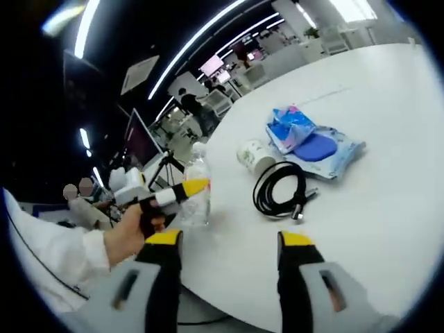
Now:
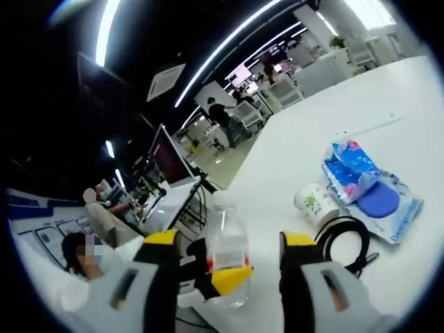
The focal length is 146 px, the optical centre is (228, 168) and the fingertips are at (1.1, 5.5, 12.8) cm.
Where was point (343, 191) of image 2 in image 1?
[281, 144]
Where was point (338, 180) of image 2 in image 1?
[277, 137]
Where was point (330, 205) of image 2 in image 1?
[262, 154]
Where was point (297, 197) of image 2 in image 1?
[239, 154]
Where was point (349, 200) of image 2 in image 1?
[286, 150]
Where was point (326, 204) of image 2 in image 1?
[259, 154]
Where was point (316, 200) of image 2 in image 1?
[251, 152]
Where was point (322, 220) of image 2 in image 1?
[258, 168]
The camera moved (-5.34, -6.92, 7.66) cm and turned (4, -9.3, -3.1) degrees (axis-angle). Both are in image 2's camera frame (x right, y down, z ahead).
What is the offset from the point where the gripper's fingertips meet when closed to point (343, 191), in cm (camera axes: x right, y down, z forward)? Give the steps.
Same point in image 1: (281, 144)
Lens distortion: too large to triangulate
Depth ≈ 21.5 cm
Right of the camera ≈ 22.4 cm
Down from the camera ≈ 4.5 cm
Offset = (right, down, depth) − fingertips = (22.4, 4.5, 21.5) − (1.1, 5.5, 12.8) = (21.3, -1.0, 8.7) cm
Would closing now pinch that exact spot? no
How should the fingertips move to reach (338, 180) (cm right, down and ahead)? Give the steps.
Same point in image 1: (277, 137)
Lens distortion: too large to triangulate
Depth ≈ 23.8 cm
Right of the camera ≈ 22.9 cm
Down from the camera ≈ 2.5 cm
Offset = (right, down, depth) − fingertips = (22.9, 2.5, 23.8) − (1.1, 5.5, 12.8) = (21.8, -3.0, 11.0) cm
Would closing now pinch that exact spot? no
